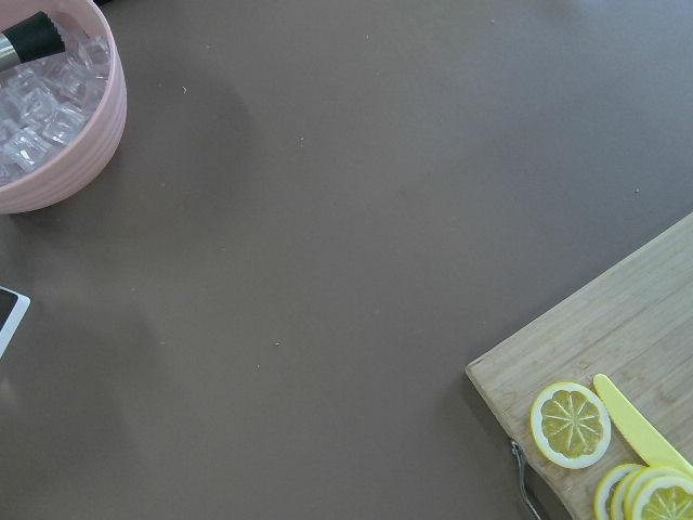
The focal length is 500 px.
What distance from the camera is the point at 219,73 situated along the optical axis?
1.550ft

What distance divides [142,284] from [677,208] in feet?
1.501

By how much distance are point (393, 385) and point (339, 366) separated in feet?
0.144

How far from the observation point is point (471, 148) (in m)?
0.450

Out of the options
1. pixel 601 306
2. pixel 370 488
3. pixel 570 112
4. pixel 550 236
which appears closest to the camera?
pixel 370 488

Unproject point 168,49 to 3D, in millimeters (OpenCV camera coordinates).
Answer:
(-171, -204, 481)

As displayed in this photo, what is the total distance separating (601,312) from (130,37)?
48.9cm

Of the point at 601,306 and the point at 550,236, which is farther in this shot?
the point at 550,236

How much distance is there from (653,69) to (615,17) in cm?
6.6

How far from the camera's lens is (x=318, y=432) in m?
0.378

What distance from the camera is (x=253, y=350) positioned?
396 mm

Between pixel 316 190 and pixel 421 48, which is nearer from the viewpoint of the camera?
pixel 316 190

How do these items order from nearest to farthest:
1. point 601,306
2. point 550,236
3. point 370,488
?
point 370,488
point 601,306
point 550,236

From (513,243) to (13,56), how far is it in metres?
0.423

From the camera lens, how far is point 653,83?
0.471 metres

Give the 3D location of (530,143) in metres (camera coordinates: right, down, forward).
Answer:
(0.164, -0.107, 0.452)

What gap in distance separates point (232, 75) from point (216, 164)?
0.093m

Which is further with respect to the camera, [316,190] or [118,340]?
[316,190]

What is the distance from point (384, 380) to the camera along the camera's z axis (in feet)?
1.277

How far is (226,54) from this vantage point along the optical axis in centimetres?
47.9

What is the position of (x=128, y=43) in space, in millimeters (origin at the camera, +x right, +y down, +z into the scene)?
(-210, -210, 482)

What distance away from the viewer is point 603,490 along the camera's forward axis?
1.148 feet

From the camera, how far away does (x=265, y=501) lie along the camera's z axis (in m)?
0.364
